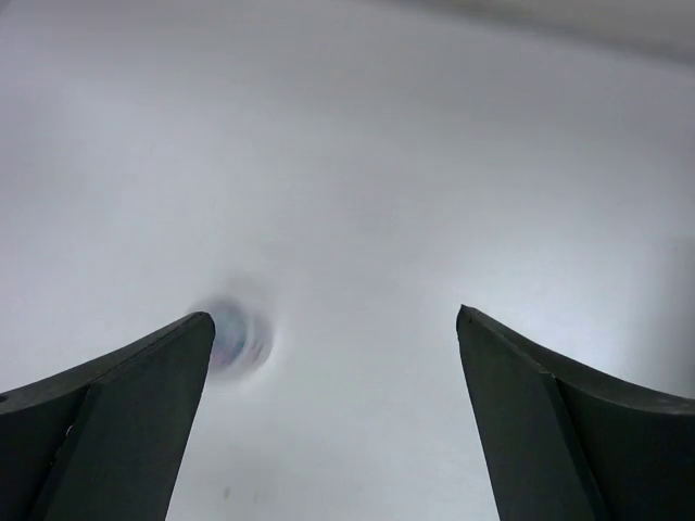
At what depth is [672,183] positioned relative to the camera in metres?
0.34

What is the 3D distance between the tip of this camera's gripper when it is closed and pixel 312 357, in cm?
21.0

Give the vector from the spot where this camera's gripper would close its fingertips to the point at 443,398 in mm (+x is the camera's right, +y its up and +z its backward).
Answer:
(77, -85, -180)

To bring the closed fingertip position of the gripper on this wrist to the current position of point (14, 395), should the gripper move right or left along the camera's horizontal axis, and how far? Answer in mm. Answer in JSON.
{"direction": "left", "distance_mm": 57}

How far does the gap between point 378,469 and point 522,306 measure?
0.17 meters

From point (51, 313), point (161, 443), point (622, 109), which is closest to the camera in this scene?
point (161, 443)

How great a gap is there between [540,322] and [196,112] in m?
0.37

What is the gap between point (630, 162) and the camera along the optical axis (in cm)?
35.4

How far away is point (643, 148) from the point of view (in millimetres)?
356

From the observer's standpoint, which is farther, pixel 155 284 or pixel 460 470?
pixel 155 284

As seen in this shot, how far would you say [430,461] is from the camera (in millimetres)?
319

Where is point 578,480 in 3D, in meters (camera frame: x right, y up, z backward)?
(0.039, -0.037, -0.071)

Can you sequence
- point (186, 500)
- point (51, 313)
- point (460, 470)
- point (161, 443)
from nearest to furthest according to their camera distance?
point (161, 443) → point (460, 470) → point (186, 500) → point (51, 313)

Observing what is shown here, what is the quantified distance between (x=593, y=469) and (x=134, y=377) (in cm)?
9.2

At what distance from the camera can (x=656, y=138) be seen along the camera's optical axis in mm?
356

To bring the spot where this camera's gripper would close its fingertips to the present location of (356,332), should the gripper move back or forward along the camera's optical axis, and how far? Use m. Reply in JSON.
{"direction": "forward", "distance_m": 0.201}

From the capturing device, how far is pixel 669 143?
0.35 meters

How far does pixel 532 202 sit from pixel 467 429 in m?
0.19

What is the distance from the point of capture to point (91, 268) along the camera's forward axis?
1.298 feet

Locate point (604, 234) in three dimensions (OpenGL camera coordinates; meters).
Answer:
(0.205, 0.023, -0.343)

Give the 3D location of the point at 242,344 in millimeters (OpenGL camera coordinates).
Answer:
(-78, -59, -314)

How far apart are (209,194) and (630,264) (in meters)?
0.36

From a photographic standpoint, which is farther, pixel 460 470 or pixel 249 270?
pixel 249 270

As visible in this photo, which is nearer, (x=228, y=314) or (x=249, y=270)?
(x=228, y=314)

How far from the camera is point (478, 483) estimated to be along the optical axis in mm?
310

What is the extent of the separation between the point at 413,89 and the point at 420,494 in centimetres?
34.3

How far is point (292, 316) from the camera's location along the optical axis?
1.182ft
